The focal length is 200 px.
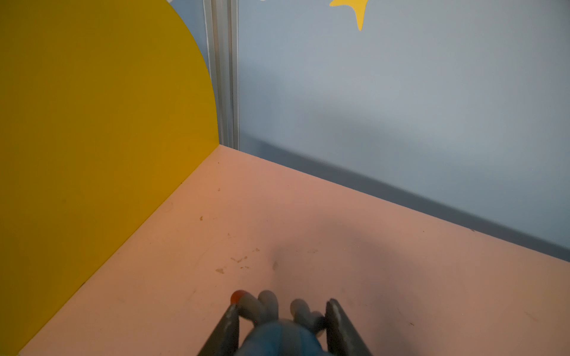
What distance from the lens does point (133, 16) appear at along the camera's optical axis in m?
0.105

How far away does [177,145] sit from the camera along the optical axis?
0.550 feet

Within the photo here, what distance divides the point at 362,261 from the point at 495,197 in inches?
9.74

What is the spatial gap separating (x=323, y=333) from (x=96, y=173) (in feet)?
0.534

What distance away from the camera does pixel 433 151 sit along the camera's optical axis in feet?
0.882

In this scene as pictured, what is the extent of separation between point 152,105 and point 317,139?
0.251 m

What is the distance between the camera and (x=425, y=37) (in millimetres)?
211

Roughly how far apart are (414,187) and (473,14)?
7.51 inches

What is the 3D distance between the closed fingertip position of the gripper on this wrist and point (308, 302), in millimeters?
52

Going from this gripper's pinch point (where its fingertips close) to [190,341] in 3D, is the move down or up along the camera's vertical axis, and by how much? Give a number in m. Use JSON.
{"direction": "down", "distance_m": 0.028}

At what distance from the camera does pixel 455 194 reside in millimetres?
288

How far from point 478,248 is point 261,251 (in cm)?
20.9

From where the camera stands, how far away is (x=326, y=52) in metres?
0.257

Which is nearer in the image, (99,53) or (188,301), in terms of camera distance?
(99,53)

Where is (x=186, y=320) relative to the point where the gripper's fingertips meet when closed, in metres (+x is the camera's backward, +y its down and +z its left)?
(-0.027, 0.020, 0.056)

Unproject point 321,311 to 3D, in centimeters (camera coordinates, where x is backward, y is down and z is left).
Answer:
(-13.7, 7.4, -2.8)

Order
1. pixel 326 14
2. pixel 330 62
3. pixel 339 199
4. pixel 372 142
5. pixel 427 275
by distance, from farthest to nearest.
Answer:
pixel 372 142
pixel 330 62
pixel 326 14
pixel 339 199
pixel 427 275

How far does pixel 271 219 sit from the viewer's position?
0.585 ft

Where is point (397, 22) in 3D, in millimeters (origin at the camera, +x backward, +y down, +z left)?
(-214, -174, -125)

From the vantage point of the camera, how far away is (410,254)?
0.577 feet

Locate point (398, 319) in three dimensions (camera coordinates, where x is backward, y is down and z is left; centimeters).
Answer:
(-14.0, 8.1, -8.3)

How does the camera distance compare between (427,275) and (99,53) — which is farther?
(427,275)

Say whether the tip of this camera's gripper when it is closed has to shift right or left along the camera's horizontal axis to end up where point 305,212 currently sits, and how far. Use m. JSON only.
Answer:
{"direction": "right", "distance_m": 0.024}

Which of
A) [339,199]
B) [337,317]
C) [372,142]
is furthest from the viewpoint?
[372,142]

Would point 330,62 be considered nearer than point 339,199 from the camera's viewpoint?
No

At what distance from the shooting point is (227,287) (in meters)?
0.137
